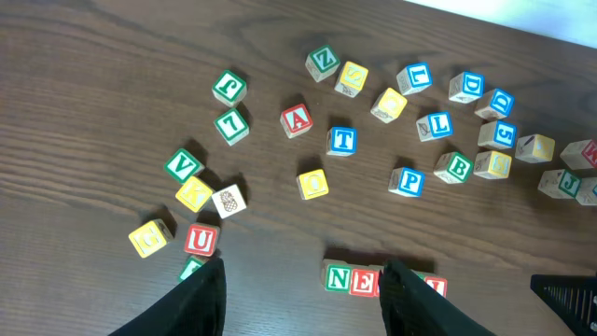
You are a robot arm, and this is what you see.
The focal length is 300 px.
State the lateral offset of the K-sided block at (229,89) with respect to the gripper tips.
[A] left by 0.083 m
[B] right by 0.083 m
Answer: [A]
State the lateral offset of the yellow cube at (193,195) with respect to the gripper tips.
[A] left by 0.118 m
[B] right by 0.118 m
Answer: [A]
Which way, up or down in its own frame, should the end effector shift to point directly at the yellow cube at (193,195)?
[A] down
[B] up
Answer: [A]
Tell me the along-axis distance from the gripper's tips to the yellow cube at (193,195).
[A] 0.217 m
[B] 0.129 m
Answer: [A]
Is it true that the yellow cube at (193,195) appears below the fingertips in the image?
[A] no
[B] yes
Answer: [A]
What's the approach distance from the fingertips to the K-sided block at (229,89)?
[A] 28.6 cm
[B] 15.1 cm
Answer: [A]
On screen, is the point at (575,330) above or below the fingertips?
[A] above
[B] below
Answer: [B]
